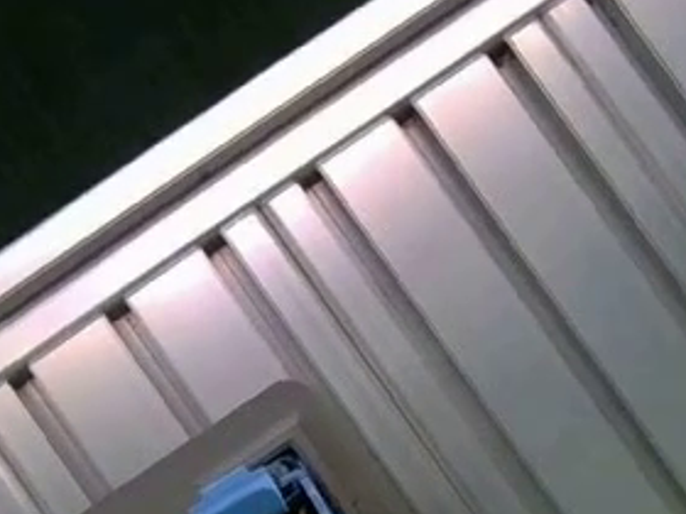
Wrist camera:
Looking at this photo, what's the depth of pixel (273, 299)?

In camera coordinates, pixel (273, 299) has a depth of 13.0 in.

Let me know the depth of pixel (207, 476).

By my estimate, pixel (207, 476) is 12.3 in from the camera.

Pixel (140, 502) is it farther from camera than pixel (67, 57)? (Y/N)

N

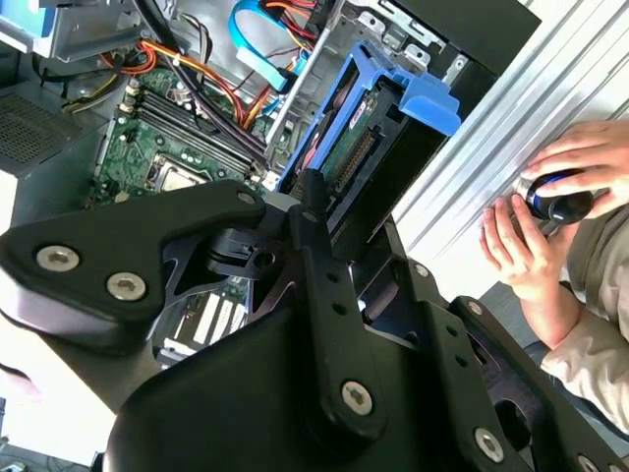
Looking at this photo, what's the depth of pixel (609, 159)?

In camera coordinates, pixel (609, 159) has a depth of 14.9 in.

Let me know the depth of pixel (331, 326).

By my estimate, pixel (331, 326) is 3.0 in from the camera.

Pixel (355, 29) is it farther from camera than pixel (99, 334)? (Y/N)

Y

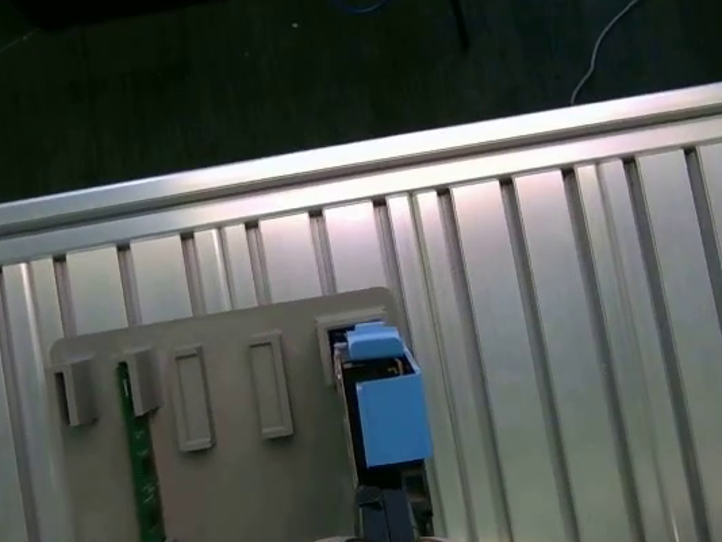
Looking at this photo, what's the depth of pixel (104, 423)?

In camera coordinates, pixel (104, 423) has a depth of 12.0 in.

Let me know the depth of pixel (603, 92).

By my estimate, pixel (603, 92) is 47.5 in from the camera.

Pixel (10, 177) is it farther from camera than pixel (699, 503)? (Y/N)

Y

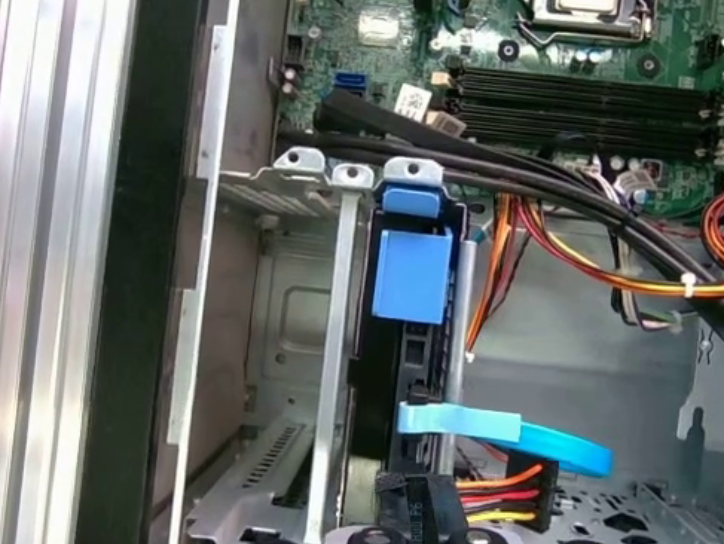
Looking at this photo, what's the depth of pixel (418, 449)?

In camera coordinates, pixel (418, 449) has a depth of 7.0 in.

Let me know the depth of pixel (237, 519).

By my estimate, pixel (237, 519) is 7.6 in from the camera.

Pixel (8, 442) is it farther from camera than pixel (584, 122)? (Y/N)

Y

